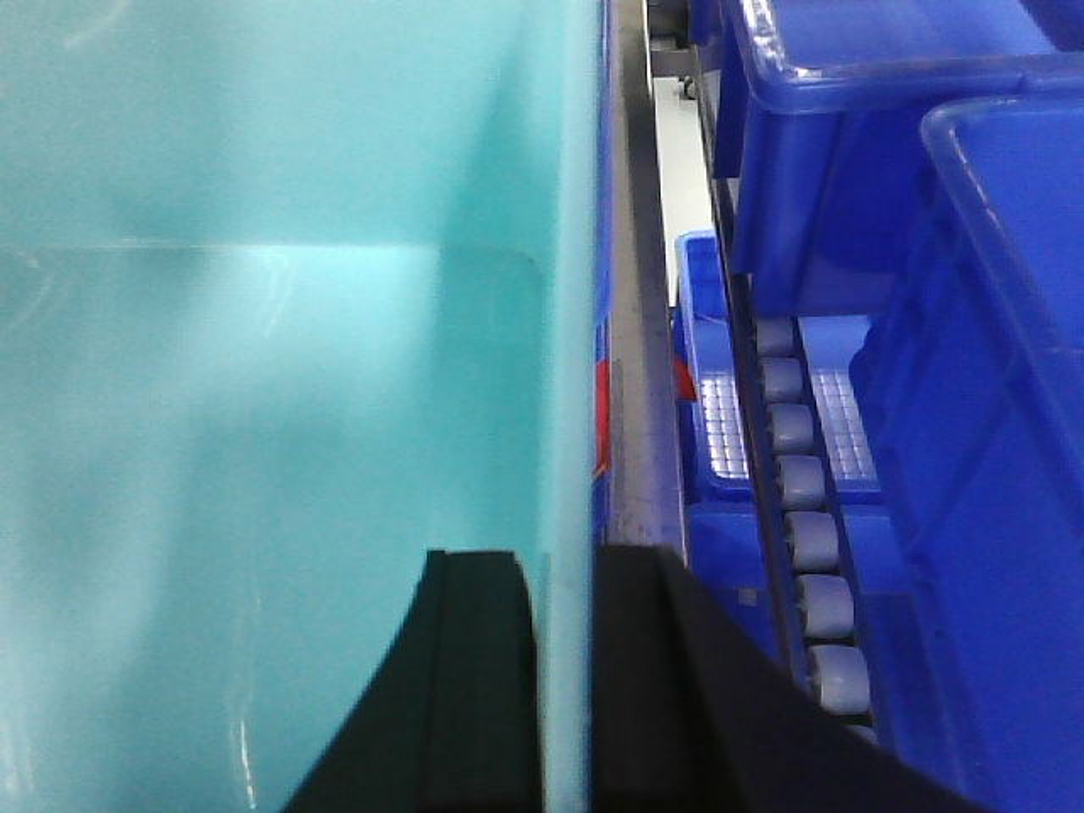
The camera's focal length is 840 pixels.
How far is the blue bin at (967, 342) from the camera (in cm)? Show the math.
Physical span ≈ 28.3 cm
Edges: (967, 102), (967, 764)
Span in the image = 764 − 102 = 662 px
Distance from the camera = focal length × physical span ÷ span in the image = 840 × 28.3 ÷ 662 = 35.9 cm
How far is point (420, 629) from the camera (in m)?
0.097
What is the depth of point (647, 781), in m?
0.071
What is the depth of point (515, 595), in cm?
10.4
